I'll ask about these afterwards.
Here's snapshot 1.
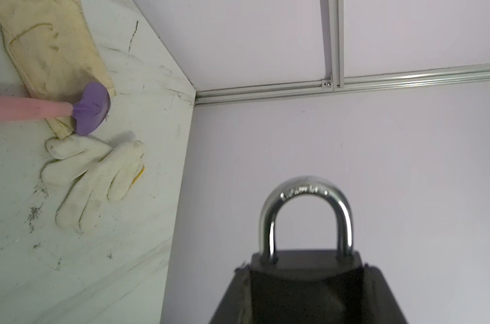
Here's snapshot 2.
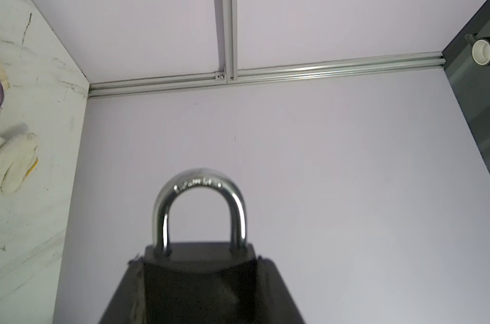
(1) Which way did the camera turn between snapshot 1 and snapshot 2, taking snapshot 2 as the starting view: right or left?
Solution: left
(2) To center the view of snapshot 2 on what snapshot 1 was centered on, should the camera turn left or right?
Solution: left
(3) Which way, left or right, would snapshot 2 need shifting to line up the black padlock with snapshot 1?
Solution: right
